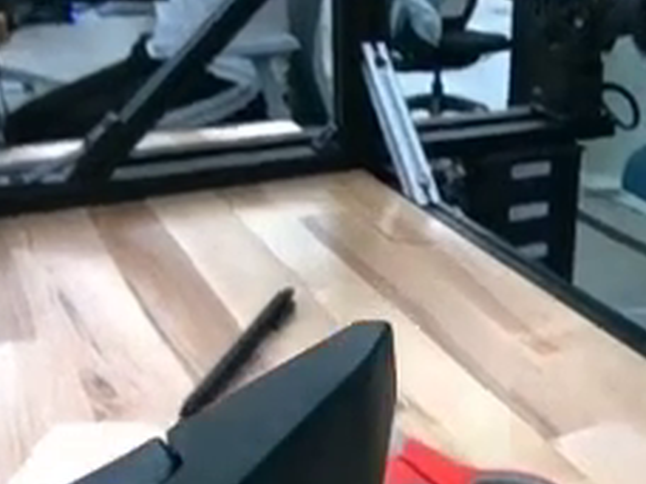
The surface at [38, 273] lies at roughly 64.0cm from the camera.
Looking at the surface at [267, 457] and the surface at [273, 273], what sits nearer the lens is the surface at [267, 457].
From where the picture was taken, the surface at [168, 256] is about 65.7cm away.
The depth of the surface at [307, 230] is 69.4cm.
